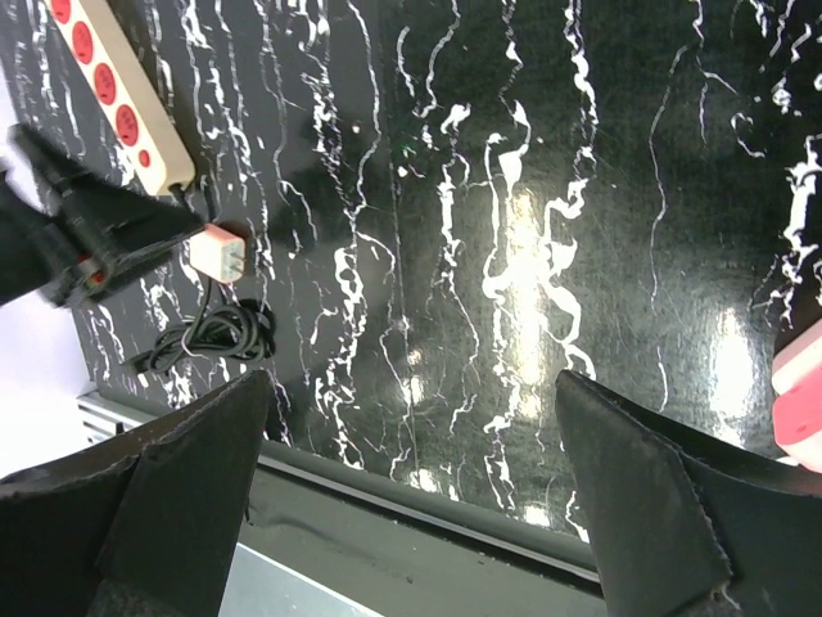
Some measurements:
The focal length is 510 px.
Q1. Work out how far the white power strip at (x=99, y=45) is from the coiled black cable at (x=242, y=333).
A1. 291 mm

